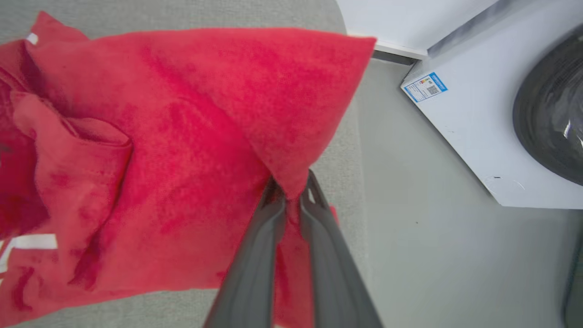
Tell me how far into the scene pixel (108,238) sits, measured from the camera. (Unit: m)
Approx. 0.134 m.
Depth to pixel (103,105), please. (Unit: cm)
Approx. 13.5 cm.
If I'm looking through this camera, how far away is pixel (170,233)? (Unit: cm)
Approx. 14.0 cm.
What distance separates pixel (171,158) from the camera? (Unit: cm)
Approx. 13.5 cm.
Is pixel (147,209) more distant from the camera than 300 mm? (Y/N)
N.
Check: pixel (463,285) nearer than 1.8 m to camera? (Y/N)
Y.
